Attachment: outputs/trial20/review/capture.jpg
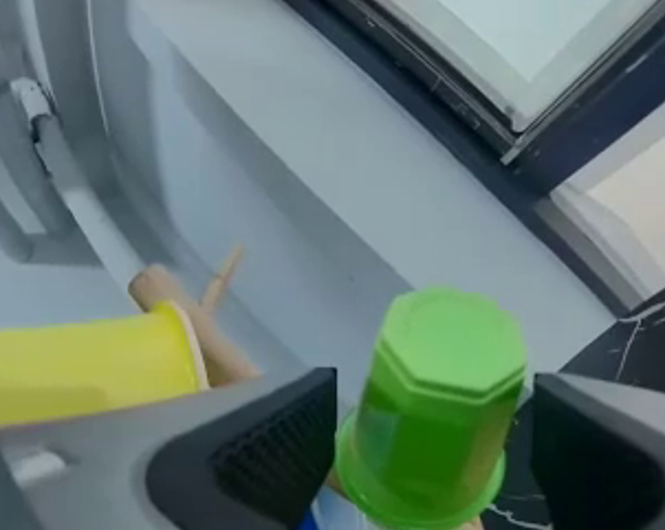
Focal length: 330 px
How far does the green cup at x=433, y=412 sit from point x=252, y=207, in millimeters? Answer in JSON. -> {"value_mm": 536}
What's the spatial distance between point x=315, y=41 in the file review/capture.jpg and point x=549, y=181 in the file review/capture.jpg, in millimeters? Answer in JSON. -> {"value_mm": 481}
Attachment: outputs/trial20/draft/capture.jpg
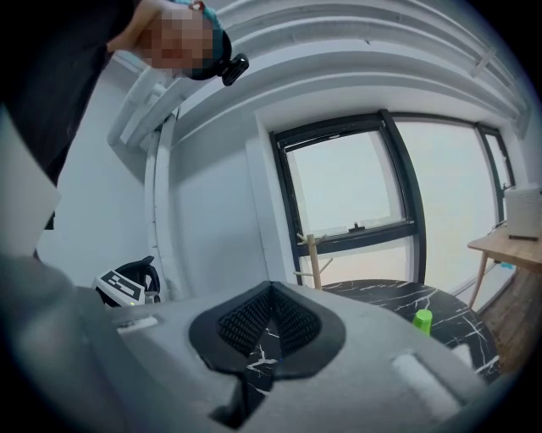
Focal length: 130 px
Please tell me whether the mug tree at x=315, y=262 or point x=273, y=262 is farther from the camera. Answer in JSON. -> {"value": "point x=273, y=262"}
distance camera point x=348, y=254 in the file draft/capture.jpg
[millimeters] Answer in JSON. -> {"value_mm": 811}
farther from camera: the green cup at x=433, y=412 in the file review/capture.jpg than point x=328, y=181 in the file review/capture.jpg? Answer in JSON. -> {"value": false}
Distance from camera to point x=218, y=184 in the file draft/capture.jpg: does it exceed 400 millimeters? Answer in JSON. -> {"value": true}
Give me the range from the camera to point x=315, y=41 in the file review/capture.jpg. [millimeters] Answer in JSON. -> {"value_mm": 517}
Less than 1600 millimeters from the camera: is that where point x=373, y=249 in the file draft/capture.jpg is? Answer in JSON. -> {"value": true}
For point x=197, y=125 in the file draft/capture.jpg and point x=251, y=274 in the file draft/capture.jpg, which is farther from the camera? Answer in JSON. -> {"value": "point x=197, y=125 in the file draft/capture.jpg"}
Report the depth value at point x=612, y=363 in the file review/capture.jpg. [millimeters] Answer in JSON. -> {"value_mm": 275}
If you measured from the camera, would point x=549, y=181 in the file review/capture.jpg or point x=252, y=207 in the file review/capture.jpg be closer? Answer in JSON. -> {"value": "point x=549, y=181 in the file review/capture.jpg"}
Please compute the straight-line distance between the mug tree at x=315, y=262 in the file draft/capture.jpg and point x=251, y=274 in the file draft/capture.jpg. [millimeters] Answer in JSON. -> {"value_mm": 441}
